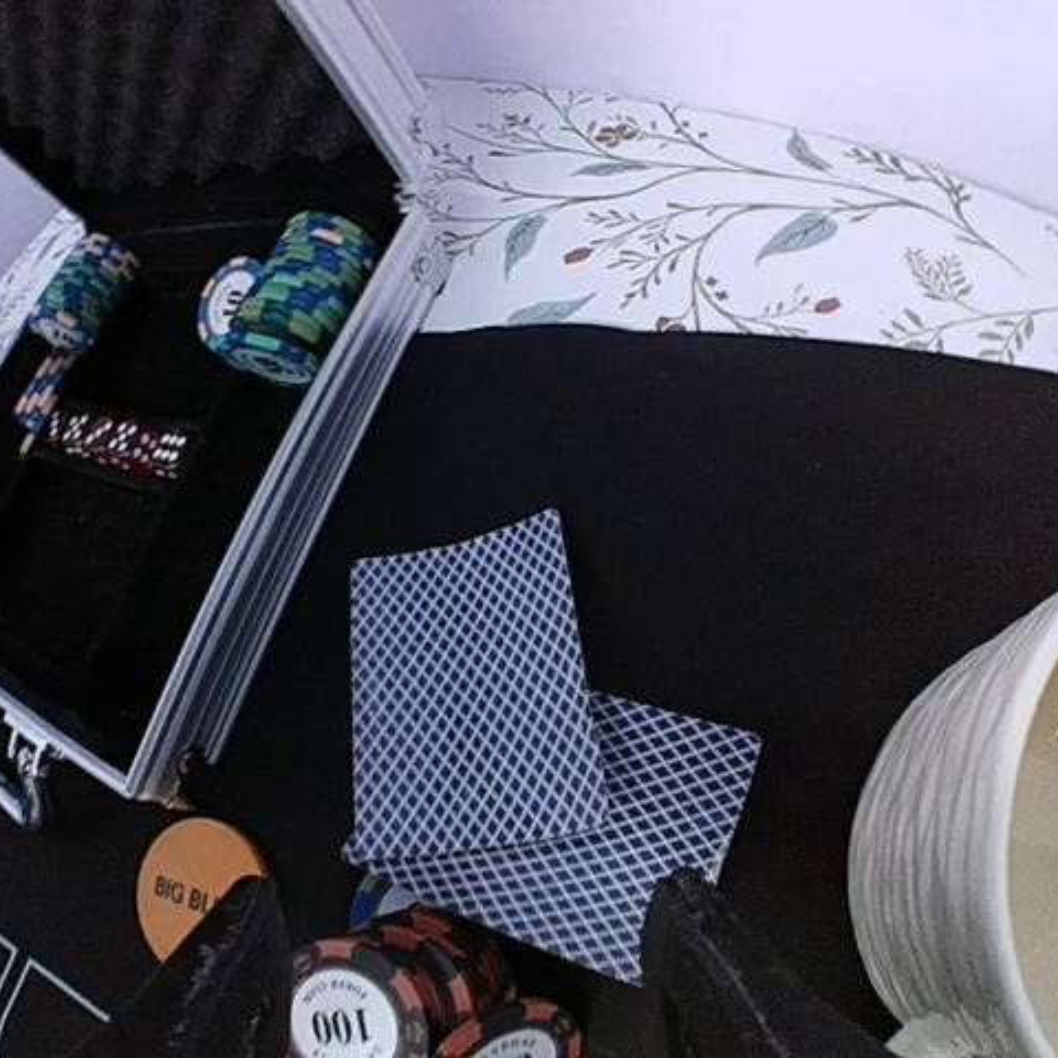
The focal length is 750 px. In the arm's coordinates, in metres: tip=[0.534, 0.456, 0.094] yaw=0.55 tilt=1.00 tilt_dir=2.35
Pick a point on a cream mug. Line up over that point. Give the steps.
Cream mug: at (1003, 849)
Where the gripper would land: (571, 906)
Gap right in the image ~ 0.070 m
Gap up in the image ~ -0.002 m
Image right, in the arm's axes = (cos(yaw), sin(yaw)) = (cos(0.55), sin(0.55)) = (0.853, 0.523)
Image up, in the arm's axes = (-sin(yaw), cos(yaw)) = (-0.523, 0.853)
Move = gap right * image right + gap up * image up = 0.070 * (0.853, 0.523) + (-0.002) * (-0.523, 0.853) = (0.061, 0.035) m
Goal = tip + move = (0.534, 0.456) + (0.061, 0.035) = (0.595, 0.491) m
Length of the move = sqrt(0.061**2 + 0.035**2) = 0.070 m
Lined up already (within 0.02 m)? 0.070 >= 0.02, so no
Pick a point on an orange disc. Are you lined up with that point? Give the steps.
Orange disc: at (195, 860)
Where the gripper would land: (571, 906)
Gap right in the image ~ -0.108 m
Gap up in the image ~ 0.013 m
Image right, in the arm's axes = (cos(yaw), sin(yaw)) = (cos(0.55), sin(0.55)) = (0.853, 0.523)
Image up, in the arm's axes = (-sin(yaw), cos(yaw)) = (-0.523, 0.853)
Move = gap right * image right + gap up * image up = -0.108 * (0.853, 0.523) + 0.013 * (-0.523, 0.853) = (-0.099, -0.045) m
Goal = tip + move = (0.534, 0.456) + (-0.099, -0.045) = (0.435, 0.411) m
Length of the move = sqrt((-0.099)**2 + (-0.045)**2) = 0.109 m
Lined up (within 0.02 m)? 0.109 >= 0.02, so no
